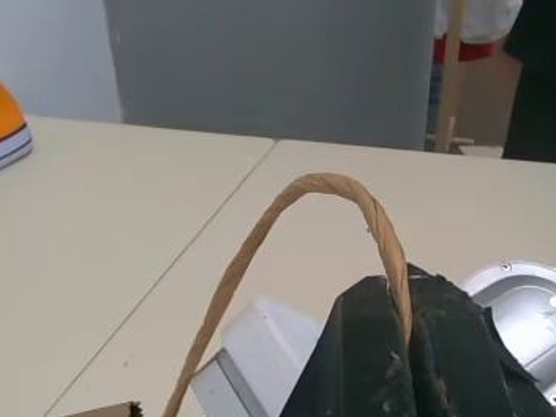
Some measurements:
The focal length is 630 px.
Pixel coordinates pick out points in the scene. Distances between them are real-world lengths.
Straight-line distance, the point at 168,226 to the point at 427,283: 0.473 metres.
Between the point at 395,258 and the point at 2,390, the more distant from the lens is the point at 2,390.
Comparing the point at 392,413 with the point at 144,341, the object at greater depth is the point at 144,341.
